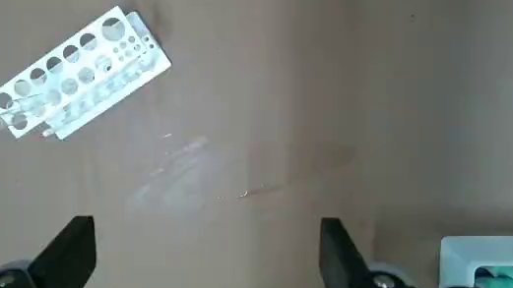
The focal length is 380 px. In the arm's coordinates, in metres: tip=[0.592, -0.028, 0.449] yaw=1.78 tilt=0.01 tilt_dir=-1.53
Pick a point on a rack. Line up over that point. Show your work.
Rack: at (76, 84)
Spot straight below the gripper: (231, 96)
Gap right in the image ≈ -0.204 m
Gap up in the image ≈ 0.028 m
Image right, in the arm's axes = (cos(yaw), sin(yaw)) = (cos(1.78), sin(1.78)) = (-0.208, 0.978)
Image up, in the arm's axes = (-sin(yaw), cos(yaw)) = (-0.978, -0.208)
Move = gap right * image right + gap up * image up = -0.204 * (-0.208, 0.978) + 0.028 * (-0.978, -0.208) = (0.015, -0.205) m
New position = tip + move = (0.592, -0.028) + (0.015, -0.205) = (0.607, -0.233) m
Length of the move = sqrt(0.015^2 + (-0.205)^2) = 0.206 m
Lined up before moving (within 0.02 m)? 0.206 >= 0.02, so no
